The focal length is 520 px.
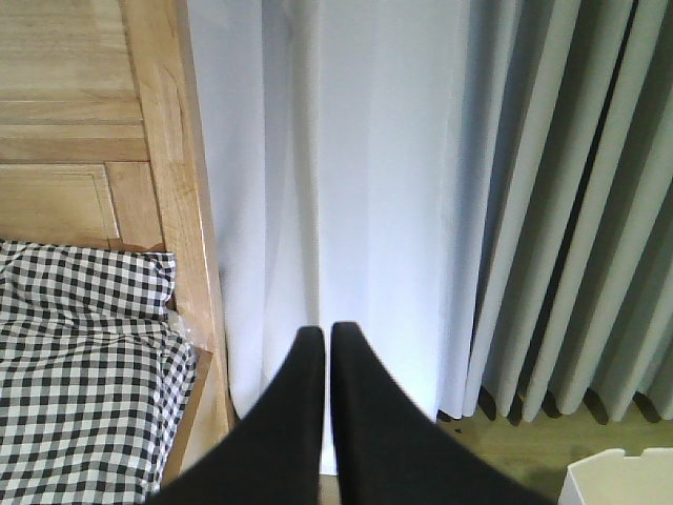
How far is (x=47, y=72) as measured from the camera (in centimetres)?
67.9

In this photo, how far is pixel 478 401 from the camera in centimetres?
131.7

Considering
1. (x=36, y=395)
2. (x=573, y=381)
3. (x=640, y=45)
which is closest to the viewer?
(x=36, y=395)

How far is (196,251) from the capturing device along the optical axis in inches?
31.52

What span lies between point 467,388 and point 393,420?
1205 millimetres

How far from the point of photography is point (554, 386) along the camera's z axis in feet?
4.12

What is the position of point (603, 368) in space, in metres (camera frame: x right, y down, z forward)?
(0.663, 0.325, 1.250)

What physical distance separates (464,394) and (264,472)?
4.039 feet

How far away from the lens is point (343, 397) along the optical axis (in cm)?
9.2

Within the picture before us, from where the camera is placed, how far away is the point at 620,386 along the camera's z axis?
1208 millimetres

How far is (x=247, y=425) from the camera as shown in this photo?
7.8 cm

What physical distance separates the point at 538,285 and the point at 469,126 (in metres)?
0.38

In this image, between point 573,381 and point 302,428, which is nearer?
point 302,428

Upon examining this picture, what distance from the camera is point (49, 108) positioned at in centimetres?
70.2

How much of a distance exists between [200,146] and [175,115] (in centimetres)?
6.9

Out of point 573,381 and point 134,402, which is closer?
point 134,402

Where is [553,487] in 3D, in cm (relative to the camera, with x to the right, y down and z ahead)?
(49.3, 54.9, 113.0)

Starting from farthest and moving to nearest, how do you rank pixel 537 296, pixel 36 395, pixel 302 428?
pixel 537 296
pixel 36 395
pixel 302 428

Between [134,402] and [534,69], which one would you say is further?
[534,69]

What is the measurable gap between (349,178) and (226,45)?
276 millimetres

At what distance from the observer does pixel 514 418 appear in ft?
4.22

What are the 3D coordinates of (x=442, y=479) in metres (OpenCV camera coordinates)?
(0.014, 0.030, 0.063)

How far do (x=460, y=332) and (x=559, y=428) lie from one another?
0.41m
